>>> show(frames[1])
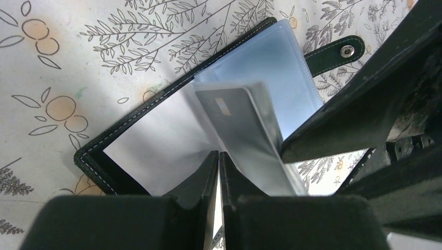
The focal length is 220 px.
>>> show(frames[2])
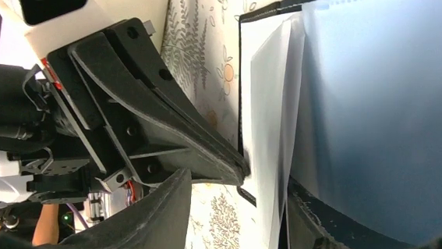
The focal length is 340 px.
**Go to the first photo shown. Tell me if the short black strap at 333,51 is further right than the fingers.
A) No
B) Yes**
B

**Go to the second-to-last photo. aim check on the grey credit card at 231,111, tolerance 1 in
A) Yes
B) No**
B

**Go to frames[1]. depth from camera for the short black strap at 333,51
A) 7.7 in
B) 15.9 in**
A

